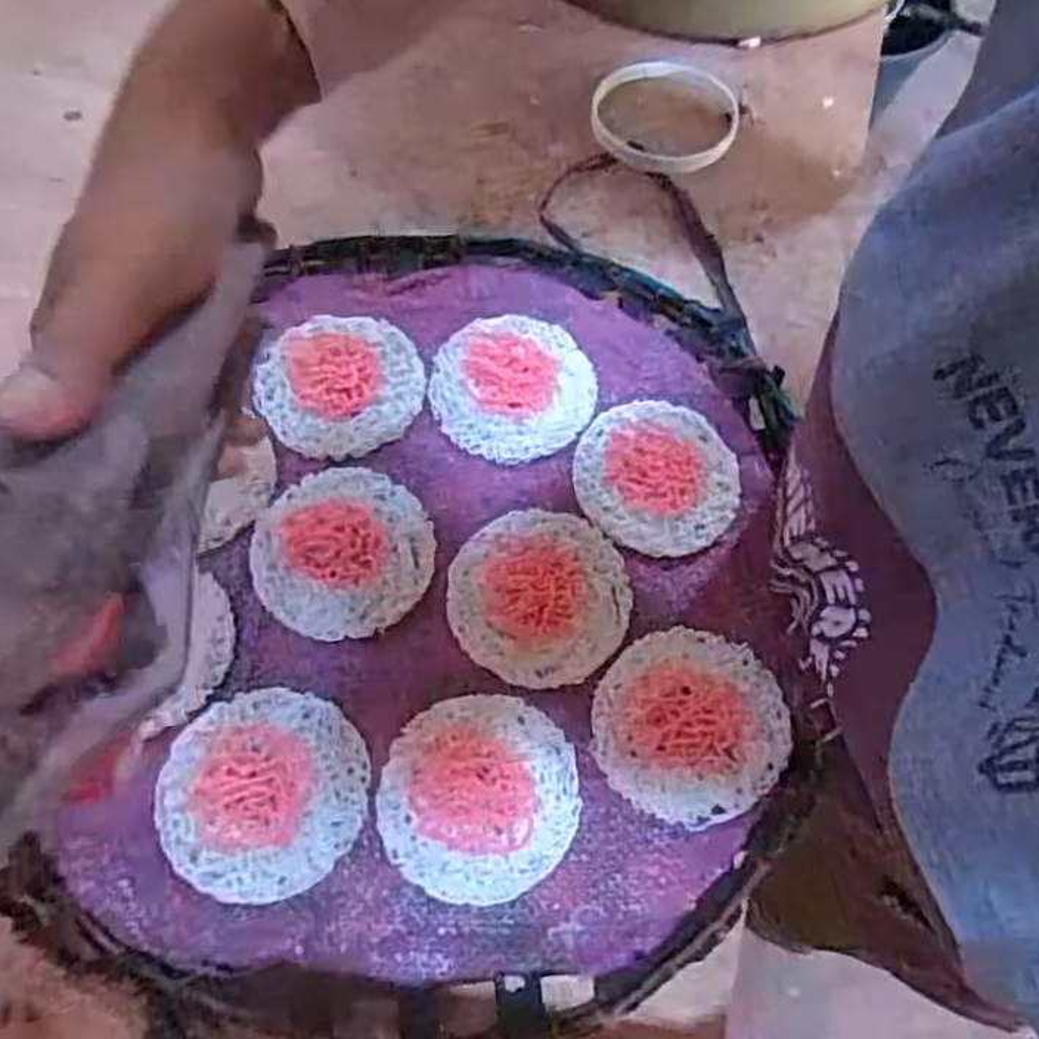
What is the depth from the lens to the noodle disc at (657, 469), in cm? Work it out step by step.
Edge pixels: (572, 479), (740, 479)
Physical size parallel to the image plane ≈ 8.2 cm
Apparent size = 740 - 572 = 168 px
Focal length ≈ 900 px
Depth = focal length * physical size / apparent size = 900 * 8.2 / 168 = 43.9 cm
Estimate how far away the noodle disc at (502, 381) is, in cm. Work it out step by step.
Edge pixels: (427, 391), (598, 391)
Physical size parallel to the image plane ≈ 8.6 cm
Apparent size = 598 - 427 = 171 px
Depth = focal length * physical size / apparent size = 900 * 8.6 / 171 = 45.3 cm
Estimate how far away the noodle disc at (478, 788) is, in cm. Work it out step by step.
Edge pixels: (478, 694), (478, 907)
Physical size parallel to the image plane ≈ 8.6 cm
Apparent size = 907 - 694 = 213 px
Depth = focal length * physical size / apparent size = 900 * 8.6 / 213 = 36.3 cm
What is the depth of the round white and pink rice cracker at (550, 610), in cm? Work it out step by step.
Edge pixels: (446, 599), (633, 599)
Physical size parallel to the image plane ≈ 8.5 cm
Apparent size = 633 - 446 = 187 px
Depth = focal length * physical size / apparent size = 900 * 8.5 / 187 = 40.9 cm
